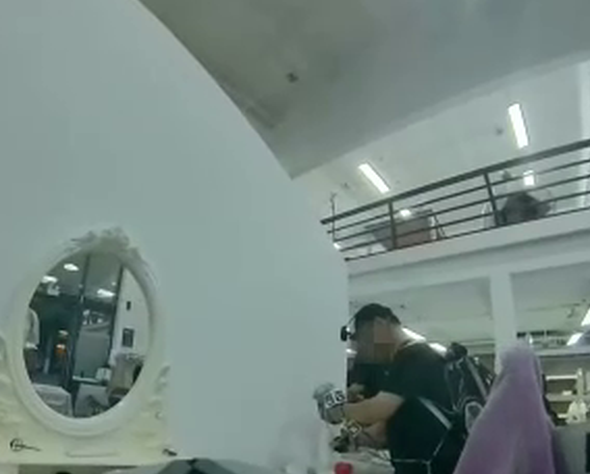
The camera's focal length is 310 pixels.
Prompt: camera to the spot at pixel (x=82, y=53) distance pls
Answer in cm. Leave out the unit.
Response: 112.4

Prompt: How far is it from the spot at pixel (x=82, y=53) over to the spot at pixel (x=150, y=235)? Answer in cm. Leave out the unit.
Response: 89.9

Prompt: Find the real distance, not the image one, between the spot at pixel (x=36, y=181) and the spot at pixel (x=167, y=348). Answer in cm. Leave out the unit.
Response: 76.1

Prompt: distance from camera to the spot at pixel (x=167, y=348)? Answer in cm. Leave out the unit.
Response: 103.3

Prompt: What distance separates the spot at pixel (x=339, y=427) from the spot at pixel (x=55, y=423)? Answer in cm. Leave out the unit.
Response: 139.0

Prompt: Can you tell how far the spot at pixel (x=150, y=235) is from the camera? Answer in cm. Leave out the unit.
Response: 113.4

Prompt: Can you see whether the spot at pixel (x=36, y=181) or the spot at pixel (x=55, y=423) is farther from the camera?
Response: spot at pixel (x=36, y=181)

